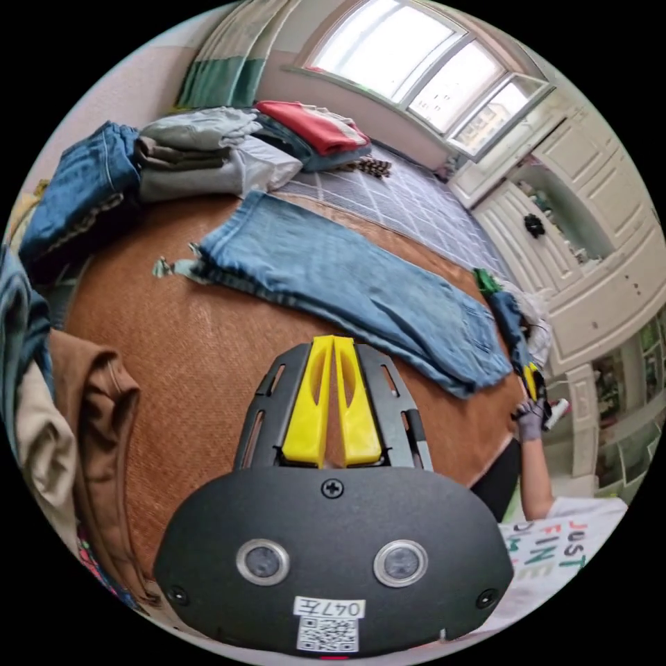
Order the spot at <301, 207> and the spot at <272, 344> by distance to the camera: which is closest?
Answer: The spot at <272, 344>
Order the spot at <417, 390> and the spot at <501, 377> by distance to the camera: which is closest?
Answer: The spot at <417, 390>
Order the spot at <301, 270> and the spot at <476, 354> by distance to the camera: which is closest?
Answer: The spot at <301, 270>
